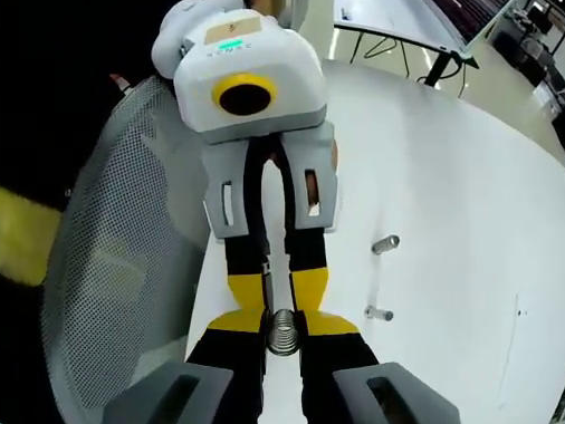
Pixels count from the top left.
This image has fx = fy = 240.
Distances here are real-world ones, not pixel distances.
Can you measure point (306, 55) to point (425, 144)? 15.1 inches
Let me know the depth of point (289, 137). 5.2 inches
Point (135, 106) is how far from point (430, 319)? 18.1 inches
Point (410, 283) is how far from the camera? 11.2 inches
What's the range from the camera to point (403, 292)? 11.0 inches
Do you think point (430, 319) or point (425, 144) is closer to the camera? Point (430, 319)
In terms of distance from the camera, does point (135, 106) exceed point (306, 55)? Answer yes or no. Yes
